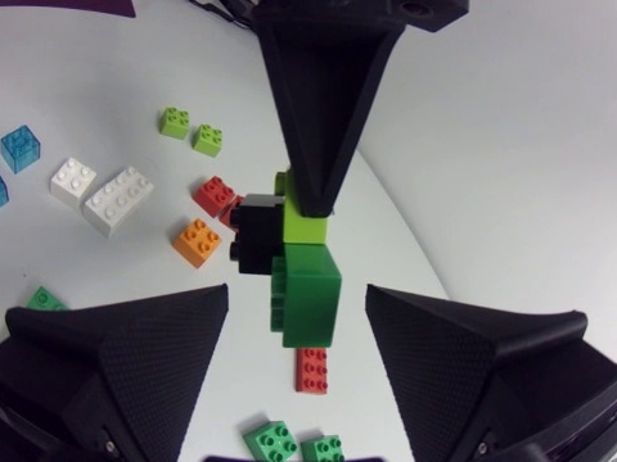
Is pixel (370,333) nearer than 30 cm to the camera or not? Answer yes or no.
no
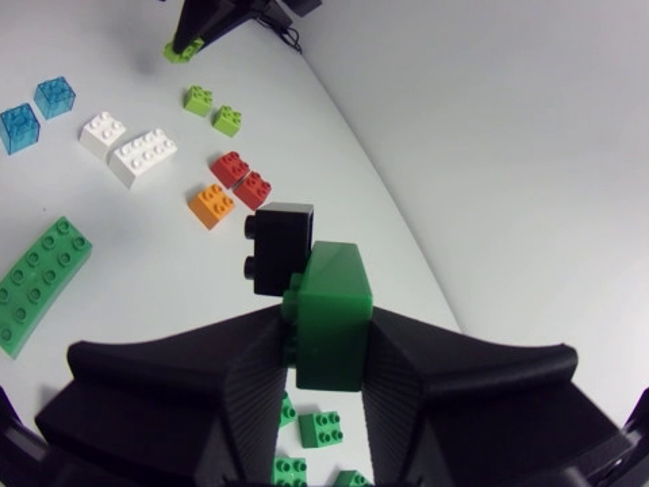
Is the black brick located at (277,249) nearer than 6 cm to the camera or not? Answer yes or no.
no
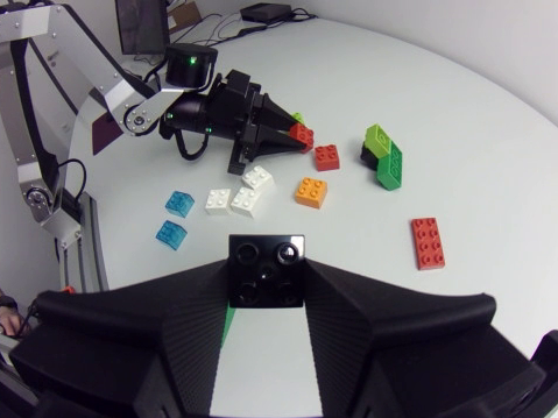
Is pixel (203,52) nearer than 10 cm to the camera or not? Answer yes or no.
no
